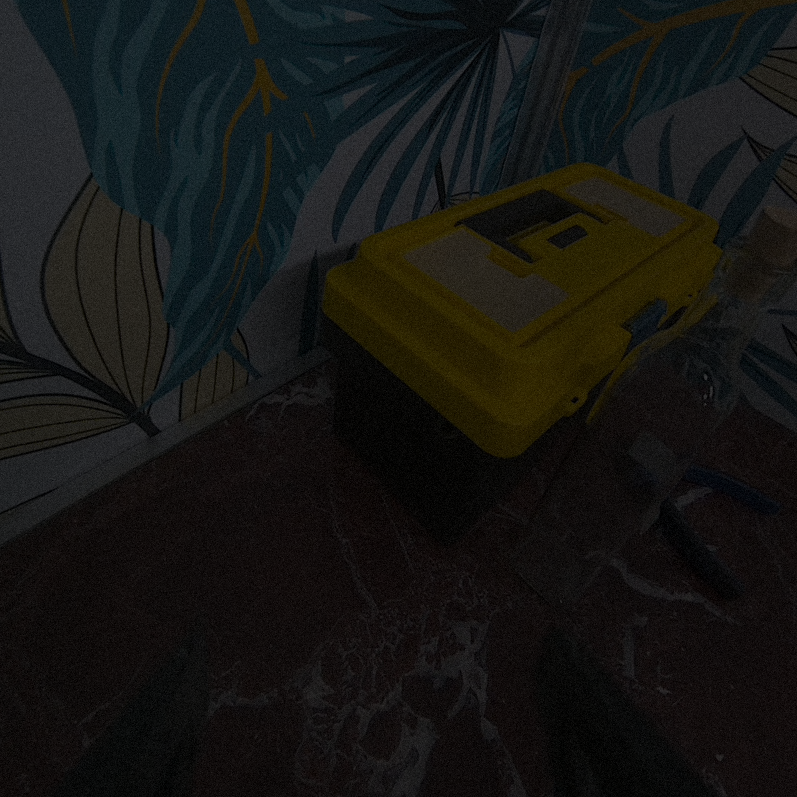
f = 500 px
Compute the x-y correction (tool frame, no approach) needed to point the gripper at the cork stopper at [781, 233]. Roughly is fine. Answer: It needs 0.17 m right and 0.04 m up.
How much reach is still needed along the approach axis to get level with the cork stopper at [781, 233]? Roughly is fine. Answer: 0.15 m.
